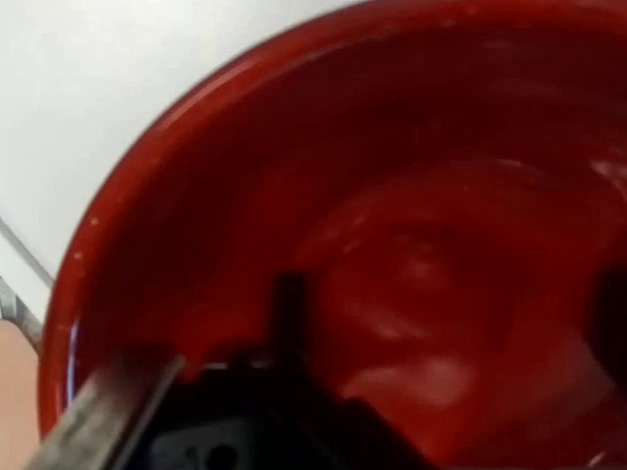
The z-distance from the camera to pixel (607, 65) is 10.9 cm.
The depth of the bowl at (539, 67) is 11.3 cm.
In this image, the depth of pixel (77, 94) is roughly 17.2 cm.
In this image, the depth of pixel (102, 358) is roughly 12.1 cm.
